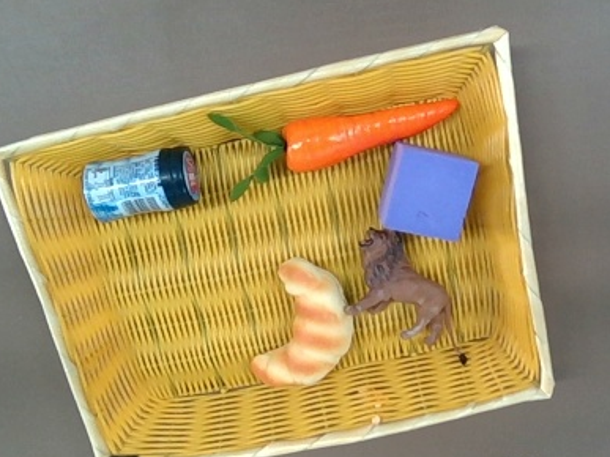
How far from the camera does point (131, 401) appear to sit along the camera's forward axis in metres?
0.562

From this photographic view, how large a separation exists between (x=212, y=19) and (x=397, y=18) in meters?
0.150

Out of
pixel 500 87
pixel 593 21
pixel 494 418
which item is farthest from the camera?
pixel 494 418

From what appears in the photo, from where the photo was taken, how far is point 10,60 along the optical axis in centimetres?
52.9

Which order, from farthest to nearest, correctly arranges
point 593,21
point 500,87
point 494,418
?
point 494,418
point 593,21
point 500,87

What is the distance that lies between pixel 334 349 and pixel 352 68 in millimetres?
228

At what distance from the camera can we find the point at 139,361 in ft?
1.868

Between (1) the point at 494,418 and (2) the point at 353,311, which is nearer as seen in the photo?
(2) the point at 353,311

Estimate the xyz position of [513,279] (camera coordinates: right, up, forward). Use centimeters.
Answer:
(16.6, -4.1, 47.2)

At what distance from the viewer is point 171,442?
1.764ft

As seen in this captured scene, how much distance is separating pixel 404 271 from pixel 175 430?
0.248 m

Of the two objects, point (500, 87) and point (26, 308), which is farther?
point (26, 308)

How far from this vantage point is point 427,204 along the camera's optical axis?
45.2cm

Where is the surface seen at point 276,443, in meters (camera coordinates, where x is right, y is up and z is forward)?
(-0.023, -0.179, 0.505)

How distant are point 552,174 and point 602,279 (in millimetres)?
106

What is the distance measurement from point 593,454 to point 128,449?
0.425 meters

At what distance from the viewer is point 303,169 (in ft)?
1.600

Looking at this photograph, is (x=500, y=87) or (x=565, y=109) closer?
(x=500, y=87)

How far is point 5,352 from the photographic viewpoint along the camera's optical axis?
58.0 centimetres

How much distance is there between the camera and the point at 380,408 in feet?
1.651

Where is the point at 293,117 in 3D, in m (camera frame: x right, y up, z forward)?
(-0.008, 0.087, 0.485)

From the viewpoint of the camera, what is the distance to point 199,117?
467mm

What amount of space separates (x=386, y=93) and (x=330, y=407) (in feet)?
0.872
